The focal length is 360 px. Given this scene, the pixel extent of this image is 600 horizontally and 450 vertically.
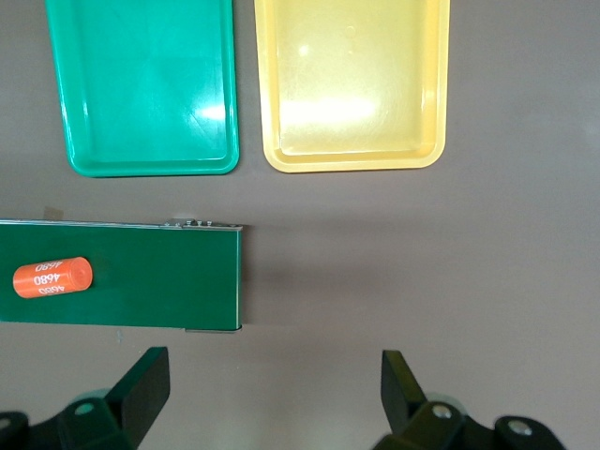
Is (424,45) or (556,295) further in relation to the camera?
(556,295)

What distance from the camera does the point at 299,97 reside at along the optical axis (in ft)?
1.76

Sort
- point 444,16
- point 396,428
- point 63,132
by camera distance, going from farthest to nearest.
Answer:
point 63,132, point 444,16, point 396,428

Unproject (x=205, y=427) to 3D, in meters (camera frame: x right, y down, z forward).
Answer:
(-0.172, 0.357, 0.641)

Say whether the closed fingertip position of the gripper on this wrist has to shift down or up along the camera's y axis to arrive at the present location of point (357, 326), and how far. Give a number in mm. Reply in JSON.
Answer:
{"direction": "down", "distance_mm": 108}

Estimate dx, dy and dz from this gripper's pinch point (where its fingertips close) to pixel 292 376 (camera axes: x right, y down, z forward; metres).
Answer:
(-0.007, 0.199, 0.459)

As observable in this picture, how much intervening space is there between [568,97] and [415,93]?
23.0 cm

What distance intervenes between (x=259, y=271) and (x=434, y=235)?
0.940 feet

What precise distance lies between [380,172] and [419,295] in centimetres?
21.3

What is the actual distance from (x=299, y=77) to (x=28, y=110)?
0.41 m

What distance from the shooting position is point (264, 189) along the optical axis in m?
0.56

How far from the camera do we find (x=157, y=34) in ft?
1.71

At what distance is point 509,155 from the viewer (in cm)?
55.5

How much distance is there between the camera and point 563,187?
56.4 centimetres

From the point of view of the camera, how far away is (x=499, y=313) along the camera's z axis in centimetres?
60.3

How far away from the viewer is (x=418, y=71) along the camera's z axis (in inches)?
20.91

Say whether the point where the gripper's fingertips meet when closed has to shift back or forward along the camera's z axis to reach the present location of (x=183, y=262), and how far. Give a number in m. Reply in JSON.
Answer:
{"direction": "forward", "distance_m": 0.352}

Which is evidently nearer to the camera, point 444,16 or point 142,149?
point 444,16

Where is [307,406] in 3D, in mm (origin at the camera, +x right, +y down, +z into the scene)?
(8, 316, 634)

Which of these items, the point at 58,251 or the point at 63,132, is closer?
the point at 58,251

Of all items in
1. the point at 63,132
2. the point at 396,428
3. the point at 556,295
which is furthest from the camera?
the point at 556,295

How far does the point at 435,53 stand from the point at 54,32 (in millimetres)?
535

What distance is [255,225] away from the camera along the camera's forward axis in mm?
573

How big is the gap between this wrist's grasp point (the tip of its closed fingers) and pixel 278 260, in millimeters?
421

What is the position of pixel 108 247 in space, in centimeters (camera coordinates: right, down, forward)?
(-27.4, 2.9, 51.0)

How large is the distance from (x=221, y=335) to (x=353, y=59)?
0.48 meters

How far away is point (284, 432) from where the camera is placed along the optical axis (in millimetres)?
644
